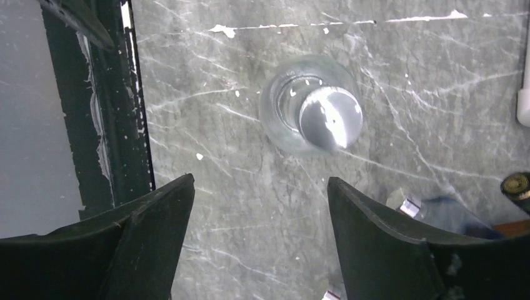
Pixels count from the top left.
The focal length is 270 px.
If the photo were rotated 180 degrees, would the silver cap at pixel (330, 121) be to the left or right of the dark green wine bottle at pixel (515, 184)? right
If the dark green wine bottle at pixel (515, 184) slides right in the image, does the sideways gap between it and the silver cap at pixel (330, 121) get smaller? no
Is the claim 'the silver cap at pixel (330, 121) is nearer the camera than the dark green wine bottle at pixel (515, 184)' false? no
